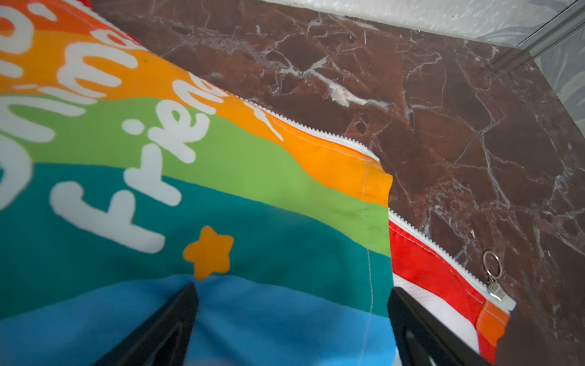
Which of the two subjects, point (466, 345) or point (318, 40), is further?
point (318, 40)

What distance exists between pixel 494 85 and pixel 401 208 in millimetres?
269

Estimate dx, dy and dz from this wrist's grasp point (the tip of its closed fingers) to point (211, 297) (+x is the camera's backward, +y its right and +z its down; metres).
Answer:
(0.002, -0.035, -0.003)

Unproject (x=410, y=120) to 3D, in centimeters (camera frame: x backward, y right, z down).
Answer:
(-20.7, 12.1, -5.9)

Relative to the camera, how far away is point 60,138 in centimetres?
7.6

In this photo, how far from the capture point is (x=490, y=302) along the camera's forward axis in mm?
162

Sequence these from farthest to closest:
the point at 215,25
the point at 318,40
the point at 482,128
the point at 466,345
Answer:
the point at 482,128
the point at 318,40
the point at 215,25
the point at 466,345

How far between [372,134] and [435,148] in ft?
0.244

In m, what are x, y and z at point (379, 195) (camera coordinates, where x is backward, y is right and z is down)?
(-0.151, 0.065, 0.009)

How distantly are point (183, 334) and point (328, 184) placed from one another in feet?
0.345

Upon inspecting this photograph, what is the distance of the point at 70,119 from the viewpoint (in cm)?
7.9

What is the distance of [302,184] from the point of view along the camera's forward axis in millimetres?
124

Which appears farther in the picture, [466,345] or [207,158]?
[207,158]

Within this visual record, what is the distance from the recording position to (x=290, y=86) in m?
0.174

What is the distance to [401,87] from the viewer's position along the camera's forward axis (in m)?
0.220

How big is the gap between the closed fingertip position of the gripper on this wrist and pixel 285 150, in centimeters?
8.0

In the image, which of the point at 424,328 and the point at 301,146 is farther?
the point at 301,146

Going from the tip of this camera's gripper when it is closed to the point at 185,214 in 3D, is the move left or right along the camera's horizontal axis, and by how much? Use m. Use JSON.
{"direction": "left", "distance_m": 0.046}

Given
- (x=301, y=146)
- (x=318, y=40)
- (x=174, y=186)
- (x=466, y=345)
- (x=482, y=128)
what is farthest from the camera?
(x=482, y=128)

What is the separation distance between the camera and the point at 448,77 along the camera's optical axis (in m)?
0.256

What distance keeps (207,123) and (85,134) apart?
0.045 meters

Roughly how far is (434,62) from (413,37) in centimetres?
3.9

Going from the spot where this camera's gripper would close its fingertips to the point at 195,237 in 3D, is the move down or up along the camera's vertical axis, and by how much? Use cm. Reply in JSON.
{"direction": "up", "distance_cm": 2.8}

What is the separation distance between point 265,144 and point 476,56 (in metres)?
0.369

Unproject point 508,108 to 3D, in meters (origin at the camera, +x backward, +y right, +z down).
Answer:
(-0.278, 0.295, -0.094)

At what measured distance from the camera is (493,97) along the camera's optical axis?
0.275 m

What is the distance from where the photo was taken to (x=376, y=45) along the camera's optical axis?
231 millimetres
